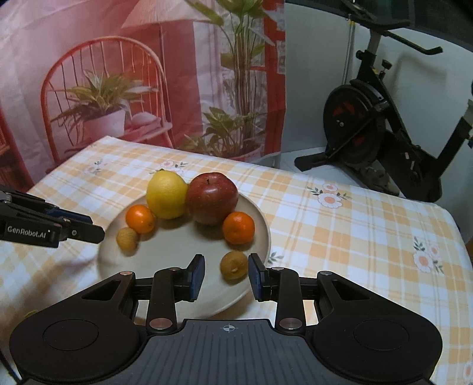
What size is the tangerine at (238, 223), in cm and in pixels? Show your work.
Physical span ≈ 3.5 cm
Edges: (238, 211), (238, 244)
Span in pixels = 244 - 211 = 33 px
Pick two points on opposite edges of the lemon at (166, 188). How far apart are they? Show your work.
Physical span ≈ 6.0 cm
Edges: (164, 218), (168, 170)
Span in pixels = √((168 - 164)² + (218 - 170)²) = 48 px
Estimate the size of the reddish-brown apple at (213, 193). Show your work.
Physical span ≈ 5.9 cm
Edges: (191, 215), (229, 179)
Span in pixels = √((229 - 191)² + (215 - 179)²) = 52 px
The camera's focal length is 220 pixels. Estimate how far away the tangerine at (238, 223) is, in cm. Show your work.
Distance from the camera = focal length · physical span / span in pixels = 220 · 3.5 / 33 = 23.3 cm
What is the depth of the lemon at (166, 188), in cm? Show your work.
Distance from the camera = focal length · physical span / span in pixels = 220 · 6.0 / 48 = 27.5 cm
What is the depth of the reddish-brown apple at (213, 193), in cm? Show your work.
Distance from the camera = focal length · physical span / span in pixels = 220 · 5.9 / 52 = 25.0 cm
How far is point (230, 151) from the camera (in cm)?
87.7
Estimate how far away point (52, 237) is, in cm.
13.1
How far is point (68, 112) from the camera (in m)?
0.491
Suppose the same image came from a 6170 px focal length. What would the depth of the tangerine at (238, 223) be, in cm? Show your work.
Distance from the camera = focal length · physical span / span in pixels = 6170 · 3.5 / 33 = 654.4 cm
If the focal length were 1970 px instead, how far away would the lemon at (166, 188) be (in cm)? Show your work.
Distance from the camera = focal length · physical span / span in pixels = 1970 · 6.0 / 48 = 246.2 cm
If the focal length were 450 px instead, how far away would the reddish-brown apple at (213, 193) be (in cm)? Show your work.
Distance from the camera = focal length · physical span / span in pixels = 450 · 5.9 / 52 = 51.1 cm
